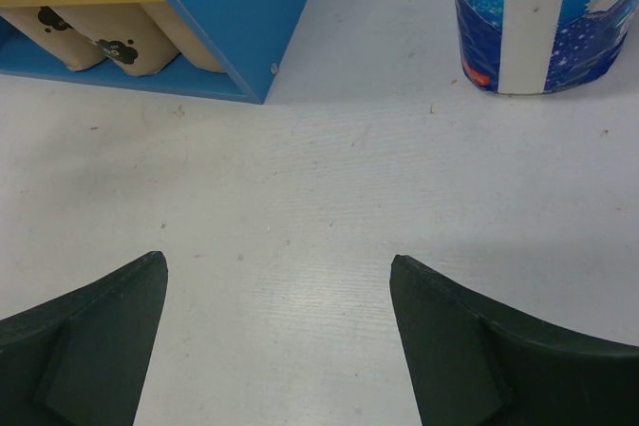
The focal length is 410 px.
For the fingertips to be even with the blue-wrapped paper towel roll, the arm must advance 0.15m.
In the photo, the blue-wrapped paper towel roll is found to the right of the gripper.
